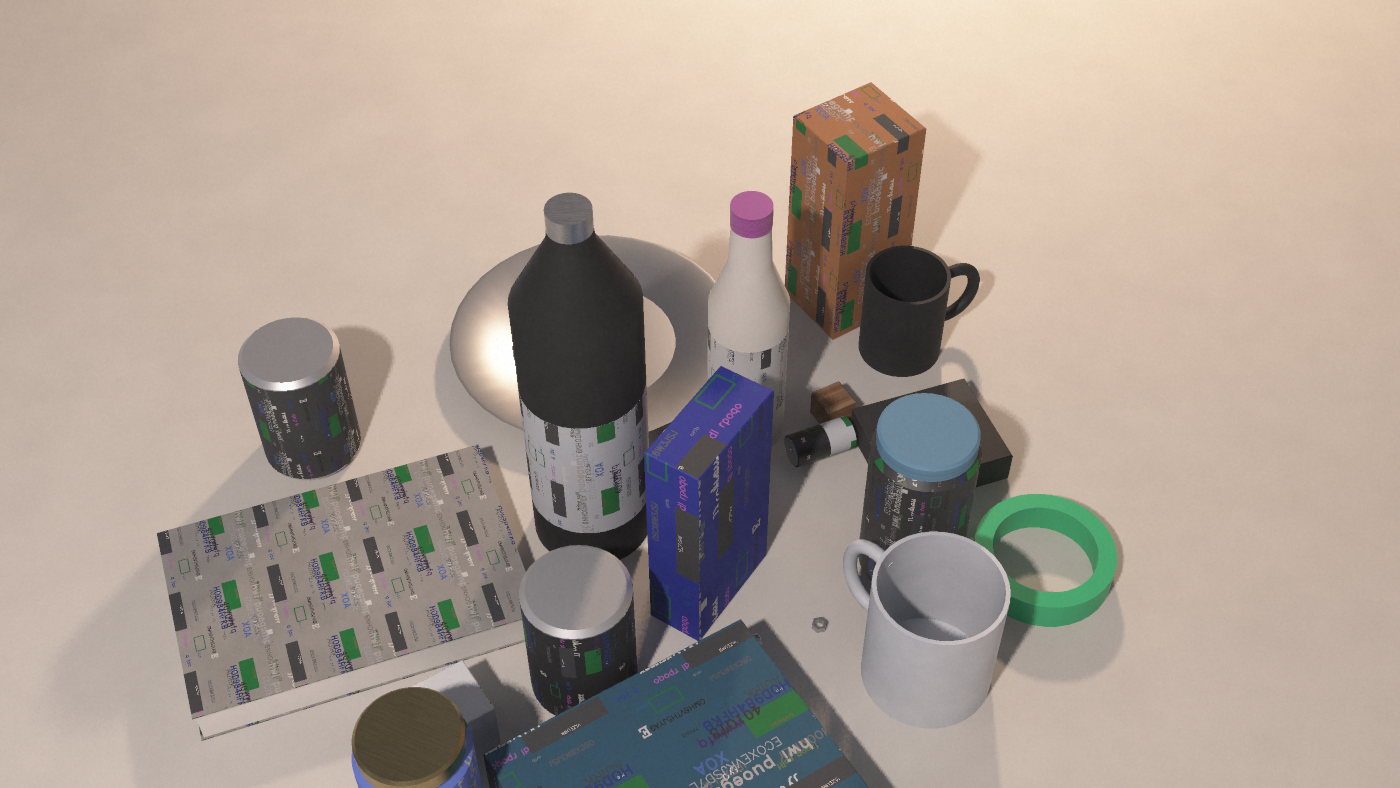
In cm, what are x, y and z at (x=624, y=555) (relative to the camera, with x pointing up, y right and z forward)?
(-11.9, -5.6, 122.2)

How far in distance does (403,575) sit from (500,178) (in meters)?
0.47

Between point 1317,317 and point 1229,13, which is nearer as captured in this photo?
point 1317,317

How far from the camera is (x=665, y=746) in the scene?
3.462ft

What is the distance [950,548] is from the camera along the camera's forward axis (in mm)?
1118

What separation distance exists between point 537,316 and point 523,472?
260 mm

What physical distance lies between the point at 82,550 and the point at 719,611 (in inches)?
18.74

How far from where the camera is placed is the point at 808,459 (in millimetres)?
1269

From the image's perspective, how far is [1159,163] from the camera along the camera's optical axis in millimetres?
1522

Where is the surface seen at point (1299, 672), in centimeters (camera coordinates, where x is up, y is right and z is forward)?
(-19.5, 41.9, 115.7)

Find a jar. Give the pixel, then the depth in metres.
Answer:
(920, 471), 1.092 metres

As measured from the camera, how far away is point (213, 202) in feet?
4.88

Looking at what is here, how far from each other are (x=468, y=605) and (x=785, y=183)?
53.9 centimetres

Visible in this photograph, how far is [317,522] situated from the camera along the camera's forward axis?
1210 millimetres

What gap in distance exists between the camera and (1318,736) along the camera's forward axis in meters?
1.12

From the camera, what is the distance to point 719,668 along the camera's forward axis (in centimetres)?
109.4

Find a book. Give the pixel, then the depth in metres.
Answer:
[341,590], 1.170 metres

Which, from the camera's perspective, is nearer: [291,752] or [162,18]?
[291,752]

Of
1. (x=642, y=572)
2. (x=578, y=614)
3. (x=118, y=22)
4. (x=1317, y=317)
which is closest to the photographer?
(x=578, y=614)
